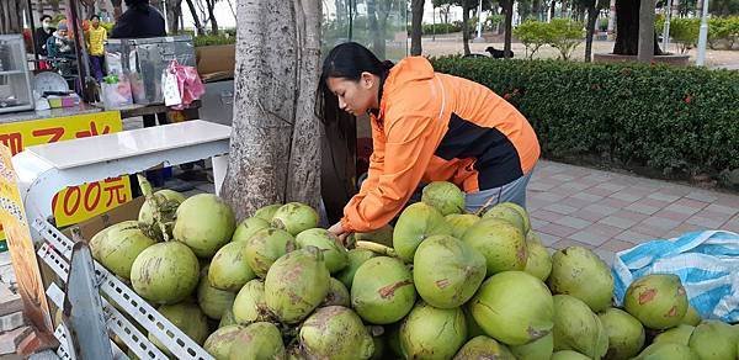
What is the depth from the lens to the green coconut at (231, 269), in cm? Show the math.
Edges: (231, 241), (231, 291)
True span across the view ≈ 11.7 cm
Span in the image = 291 − 241 = 50 px
Focal length ≈ 610 px
Depth = focal length × true span / span in the image = 610 × 11.7 / 50 = 142.7 cm
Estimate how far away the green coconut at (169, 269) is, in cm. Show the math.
Edges: (130, 272), (200, 272)
True span across the view ≈ 16.5 cm
Span in the image = 200 − 130 = 70 px
Depth = focal length × true span / span in the image = 610 × 16.5 / 70 = 143.8 cm
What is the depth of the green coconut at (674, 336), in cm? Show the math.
Edges: (653, 339), (689, 342)
True span across the view ≈ 8.8 cm
Span in the image = √((689 − 653)² + (342 − 339)²) = 36 px
Depth = focal length × true span / span in the image = 610 × 8.8 / 36 = 149.1 cm
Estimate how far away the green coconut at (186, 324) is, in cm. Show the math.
Edges: (148, 332), (209, 332)
True span across the view ≈ 14.5 cm
Span in the image = 209 − 148 = 61 px
Depth = focal length × true span / span in the image = 610 × 14.5 / 61 = 145.0 cm
